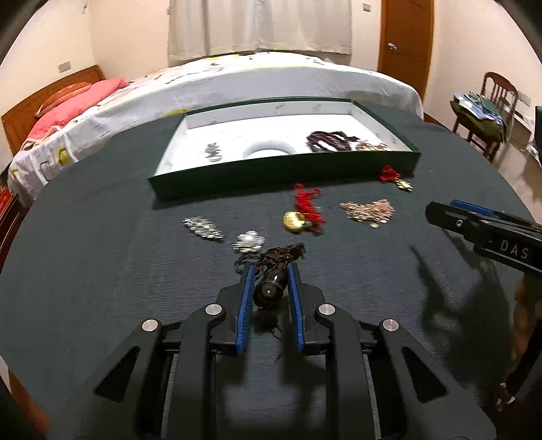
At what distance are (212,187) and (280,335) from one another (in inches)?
6.02

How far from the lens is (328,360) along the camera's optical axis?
57mm

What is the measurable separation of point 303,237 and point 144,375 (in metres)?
0.151

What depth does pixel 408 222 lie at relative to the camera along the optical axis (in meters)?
0.178

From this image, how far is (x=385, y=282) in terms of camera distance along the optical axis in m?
0.139

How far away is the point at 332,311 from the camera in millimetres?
75

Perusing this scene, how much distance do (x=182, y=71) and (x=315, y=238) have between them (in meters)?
1.104

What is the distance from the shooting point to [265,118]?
34.5 centimetres

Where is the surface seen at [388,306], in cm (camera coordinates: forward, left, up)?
(12.6, -8.5, -6.4)

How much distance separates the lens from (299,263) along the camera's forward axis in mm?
156

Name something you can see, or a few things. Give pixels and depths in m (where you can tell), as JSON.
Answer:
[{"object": "bed", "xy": [237, 81], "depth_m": 0.487}, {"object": "white bangle", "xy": [269, 146]}, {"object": "pearl brooch", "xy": [249, 242], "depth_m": 0.165}, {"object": "silver clip", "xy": [202, 228], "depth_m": 0.176}, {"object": "dark brown beaded necklace", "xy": [271, 288]}, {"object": "green tray", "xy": [285, 169], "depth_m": 0.204}]

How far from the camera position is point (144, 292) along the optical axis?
5.44 inches

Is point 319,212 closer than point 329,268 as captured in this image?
No

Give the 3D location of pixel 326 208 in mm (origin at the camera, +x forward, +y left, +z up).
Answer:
(195, -52, 10)

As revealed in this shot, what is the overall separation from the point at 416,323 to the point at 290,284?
108 mm

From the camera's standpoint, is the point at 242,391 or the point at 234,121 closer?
the point at 242,391

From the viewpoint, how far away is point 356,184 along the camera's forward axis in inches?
8.57

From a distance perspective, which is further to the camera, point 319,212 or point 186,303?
point 319,212
